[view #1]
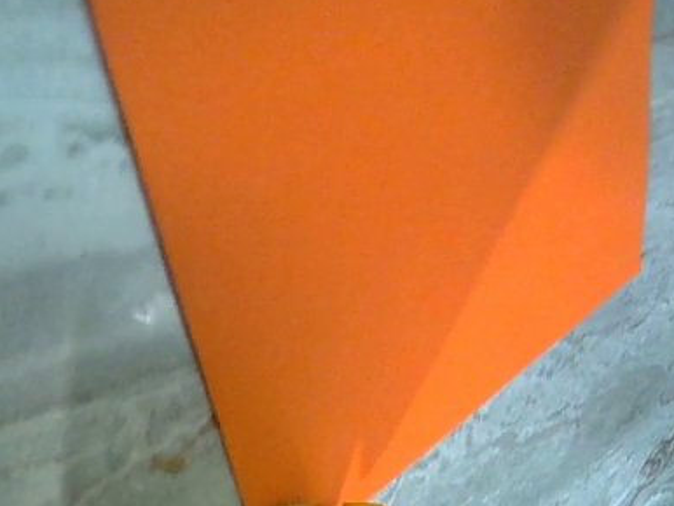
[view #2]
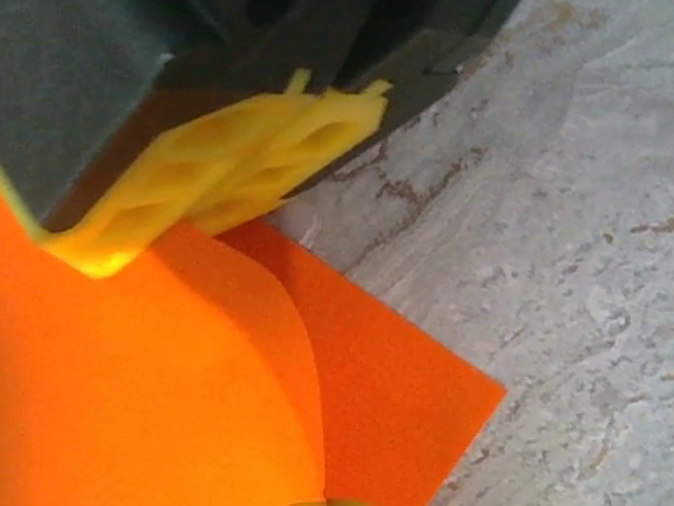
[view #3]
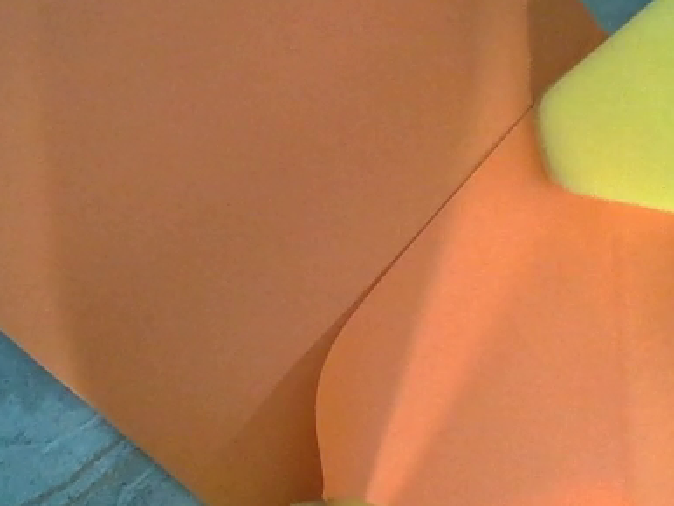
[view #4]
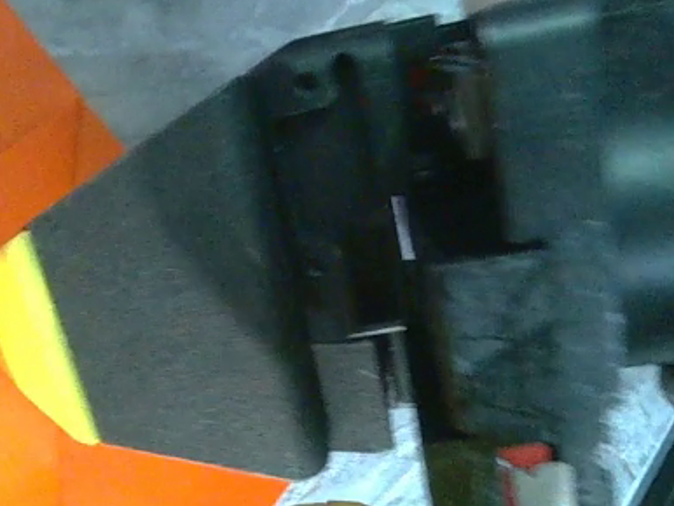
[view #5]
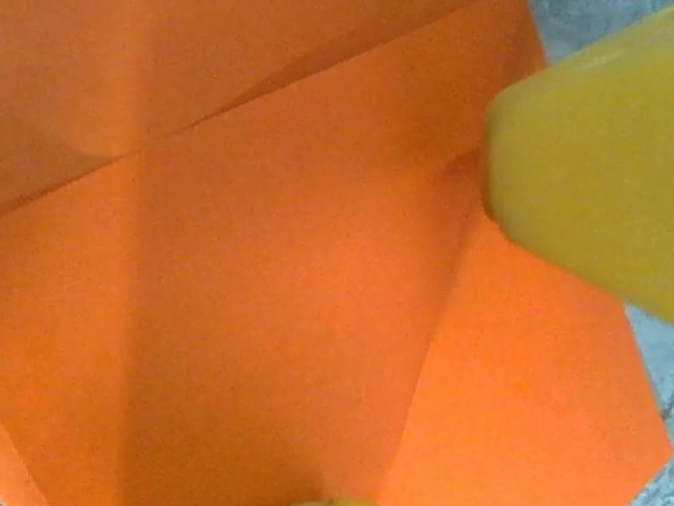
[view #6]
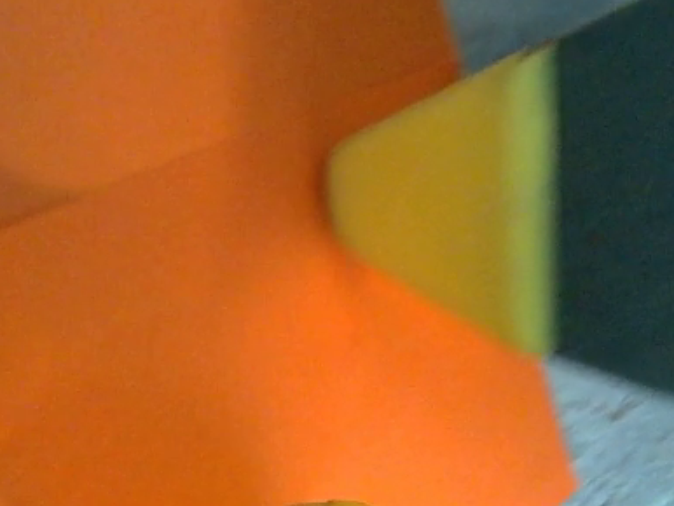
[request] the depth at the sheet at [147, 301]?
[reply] 3.7 in
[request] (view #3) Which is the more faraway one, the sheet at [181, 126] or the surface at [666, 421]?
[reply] The surface at [666, 421]
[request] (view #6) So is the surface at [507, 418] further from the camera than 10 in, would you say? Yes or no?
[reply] No
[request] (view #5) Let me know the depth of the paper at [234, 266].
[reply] 3.2 in
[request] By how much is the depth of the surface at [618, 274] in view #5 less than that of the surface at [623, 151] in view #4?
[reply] 0.9 in
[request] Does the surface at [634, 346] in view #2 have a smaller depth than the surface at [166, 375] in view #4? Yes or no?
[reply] No
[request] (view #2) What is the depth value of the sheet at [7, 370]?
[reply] 5.6 in
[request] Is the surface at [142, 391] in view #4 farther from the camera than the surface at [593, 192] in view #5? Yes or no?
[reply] Yes
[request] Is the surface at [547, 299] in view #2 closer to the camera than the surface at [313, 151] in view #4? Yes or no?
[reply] No
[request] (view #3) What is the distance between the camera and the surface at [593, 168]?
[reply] 3.9 in
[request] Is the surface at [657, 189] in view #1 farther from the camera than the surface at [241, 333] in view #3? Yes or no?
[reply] Yes
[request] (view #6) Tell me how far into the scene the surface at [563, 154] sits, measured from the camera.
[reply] 3.0 in
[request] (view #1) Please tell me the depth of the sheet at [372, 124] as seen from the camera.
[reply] 3.2 in
